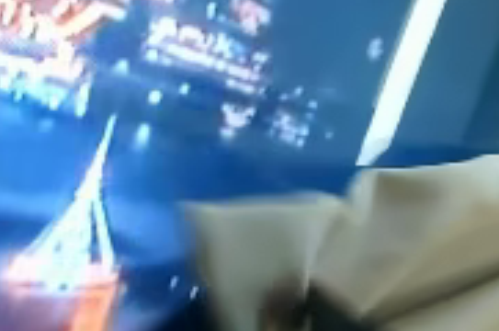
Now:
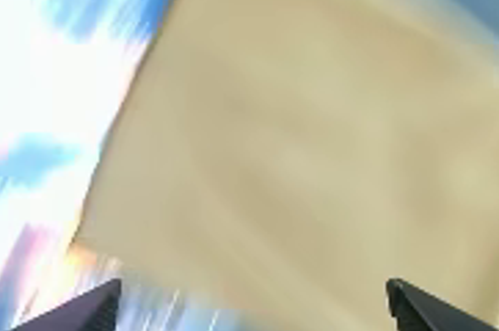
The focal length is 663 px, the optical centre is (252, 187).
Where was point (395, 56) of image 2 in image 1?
out of view
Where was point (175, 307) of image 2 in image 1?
out of view
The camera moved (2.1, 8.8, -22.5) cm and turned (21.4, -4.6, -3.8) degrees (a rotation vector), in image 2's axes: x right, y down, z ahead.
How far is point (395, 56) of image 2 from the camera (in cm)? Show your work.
Same point in image 1: out of view, so can't triangulate
Depth by eye ≈ 42.6 cm
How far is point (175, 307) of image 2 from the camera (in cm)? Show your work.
Same point in image 1: out of view, so can't triangulate
Depth by eye ≈ 37.2 cm
